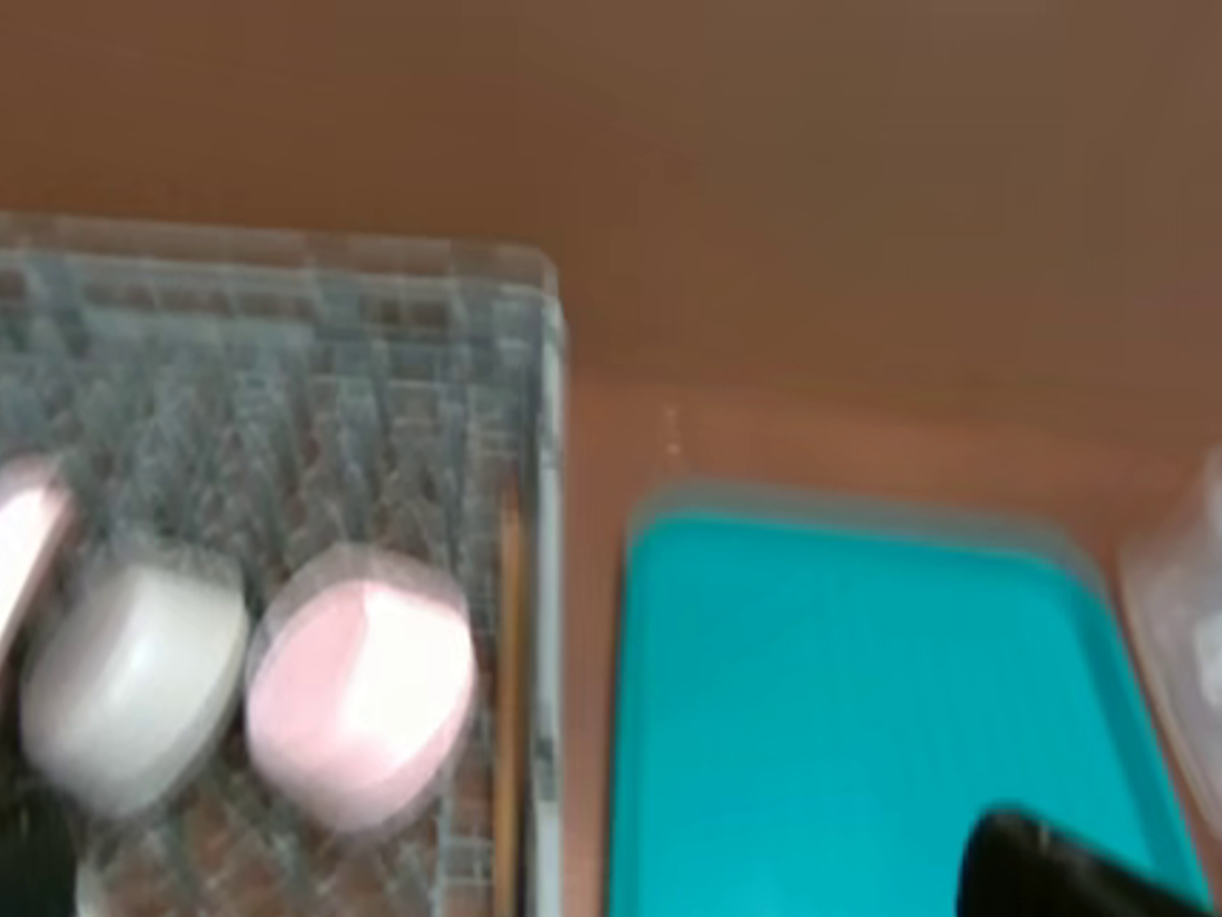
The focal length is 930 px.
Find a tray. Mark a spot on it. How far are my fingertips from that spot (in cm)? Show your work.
Where the fingertips would meet: pixel (510, 841), depth ≈ 9.5 cm
Tray: pixel (875, 673), depth ≈ 55.3 cm
Forward = object depth - fingertip depth = 55.3 - 9.5 = 45.8 cm
Right of the fingertips ≈ 21.4 cm
Down from the fingertips ≈ 6.2 cm
Total distance = √(forward² + right² + down²) = √(45.8² + 21.4² + 6.2²) = 50.9 cm
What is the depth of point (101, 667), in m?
0.392
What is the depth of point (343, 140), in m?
0.601
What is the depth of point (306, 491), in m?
0.591
